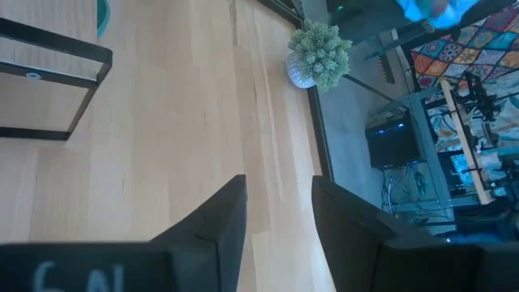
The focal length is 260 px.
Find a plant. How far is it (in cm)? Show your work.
Position in the image: (318, 45)
Opposite edges: (296, 31), (346, 73)
Apparent span = √((346 − 296)² + (73 − 31)²) = 65 px
Real span ≈ 14.6 cm
Depth = focal length × real span ÷ apparent span = 260 × 14.6 ÷ 65 = 58.4 cm
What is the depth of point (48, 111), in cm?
22.3
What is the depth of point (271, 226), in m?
0.472
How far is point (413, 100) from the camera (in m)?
3.050
